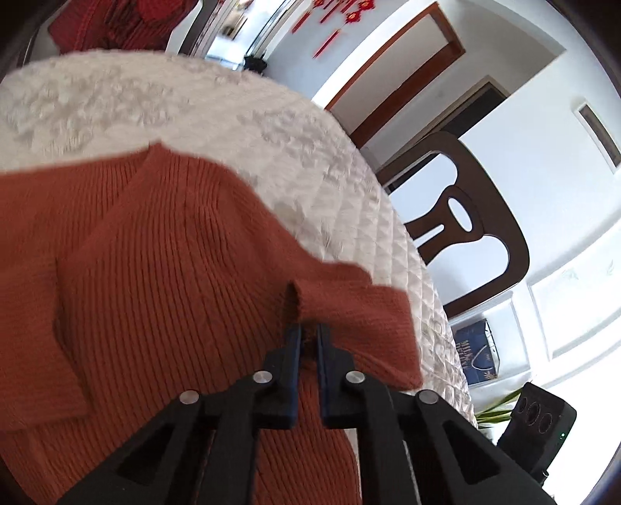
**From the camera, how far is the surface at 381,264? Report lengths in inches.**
It's about 9.3 in away.

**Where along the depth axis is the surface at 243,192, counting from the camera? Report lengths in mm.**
Looks like 163 mm.

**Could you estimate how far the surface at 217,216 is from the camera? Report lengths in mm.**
About 141 mm.

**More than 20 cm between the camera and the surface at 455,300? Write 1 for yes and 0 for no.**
1

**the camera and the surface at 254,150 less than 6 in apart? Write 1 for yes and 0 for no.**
0

